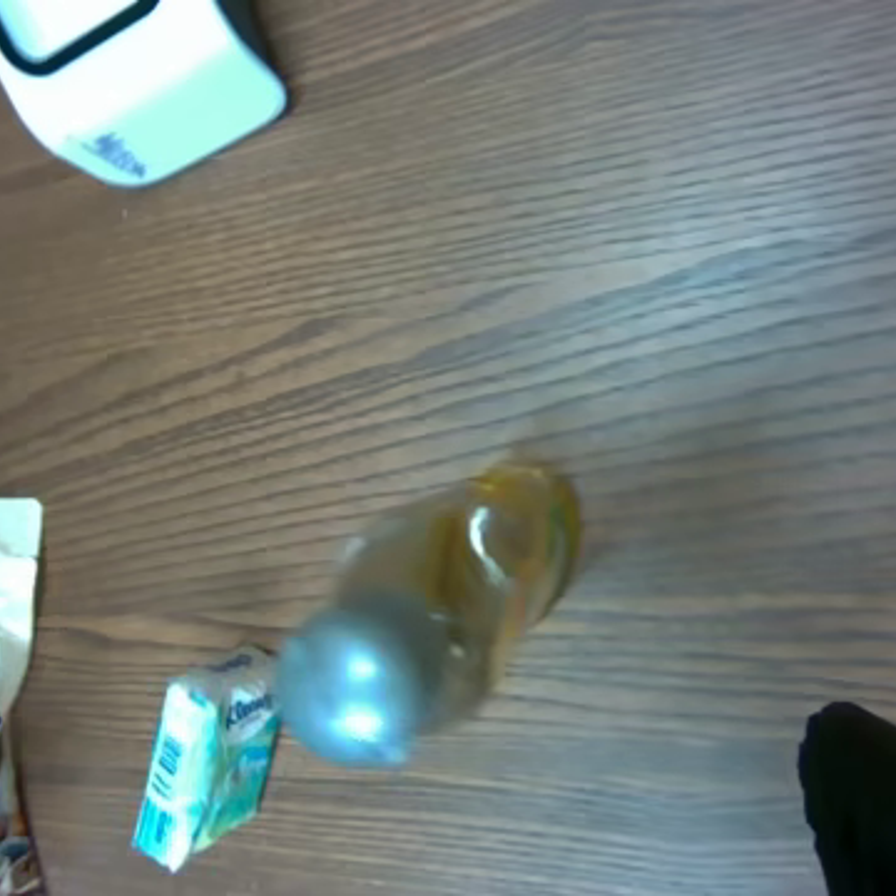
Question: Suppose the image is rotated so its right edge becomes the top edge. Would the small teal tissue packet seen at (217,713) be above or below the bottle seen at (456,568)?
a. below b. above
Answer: a.

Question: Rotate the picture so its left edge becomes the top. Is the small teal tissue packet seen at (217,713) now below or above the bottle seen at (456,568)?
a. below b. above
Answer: b.

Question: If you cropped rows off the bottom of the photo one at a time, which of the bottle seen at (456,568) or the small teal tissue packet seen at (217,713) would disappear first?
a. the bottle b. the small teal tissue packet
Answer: b.

